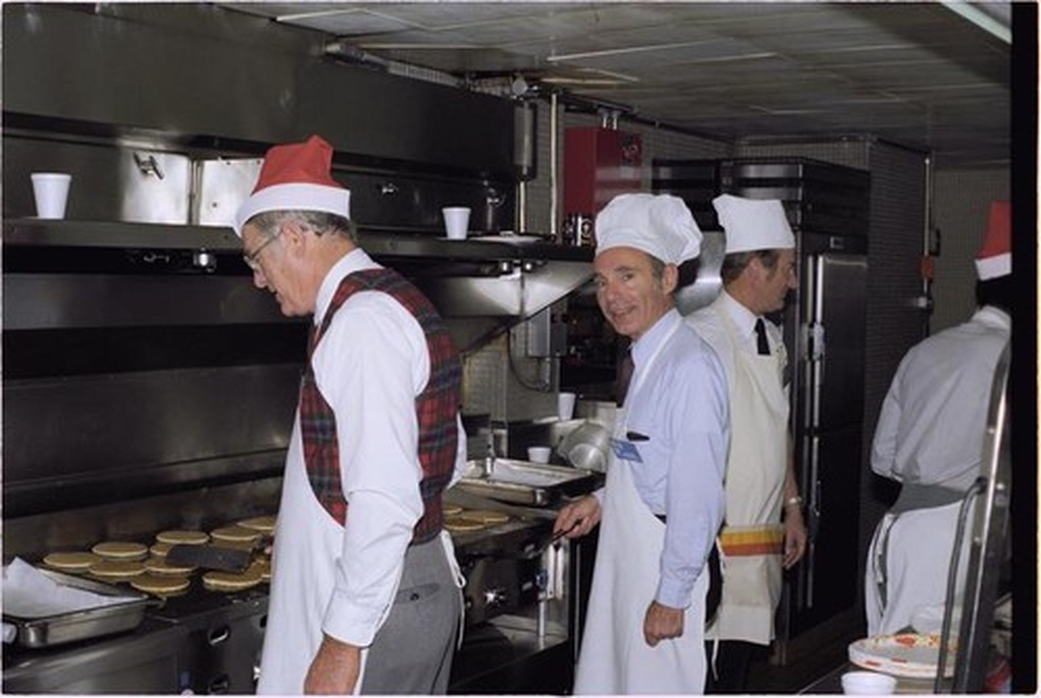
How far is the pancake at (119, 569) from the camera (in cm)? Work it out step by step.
Endpoints: (87, 571), (144, 571)
True size ≈ 14.2 cm
Apparent size = 144 - 87 = 57 px
Focal length ≈ 1360 px
Distance from the camera = focal length · true size / apparent size = 1360 · 14.2 / 57 = 338.8 cm
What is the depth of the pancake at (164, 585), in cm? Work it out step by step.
Endpoints: (129, 584), (190, 585)
True size ≈ 14.3 cm
Apparent size = √((190 - 129)² + (585 - 584)²) = 61 px
Distance from the camera = focal length · true size / apparent size = 1360 · 14.3 / 61 = 318.8 cm
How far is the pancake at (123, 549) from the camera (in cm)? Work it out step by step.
Endpoints: (91, 549), (148, 551)
True size ≈ 14.8 cm
Apparent size = √((148 - 91)² + (551 - 549)²) = 57 px
Distance from the camera = focal length · true size / apparent size = 1360 · 14.8 / 57 = 353.1 cm
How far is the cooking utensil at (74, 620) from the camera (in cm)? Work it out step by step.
Endpoints: (5, 605), (124, 632)
True size ≈ 24.7 cm
Apparent size = √((124 - 5)² + (632 - 605)²) = 122 px
Distance from the camera = focal length · true size / apparent size = 1360 · 24.7 / 122 = 275.3 cm
